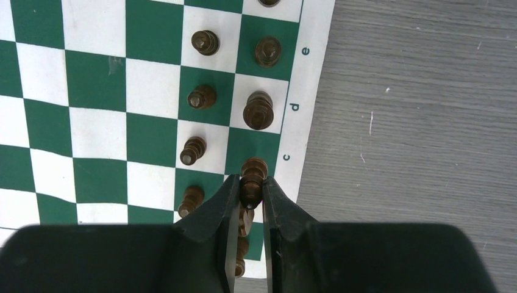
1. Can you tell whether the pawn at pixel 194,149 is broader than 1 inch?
no
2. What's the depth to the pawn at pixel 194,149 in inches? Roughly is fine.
about 7 inches
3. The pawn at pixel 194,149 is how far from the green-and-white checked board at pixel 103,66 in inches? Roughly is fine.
about 3 inches
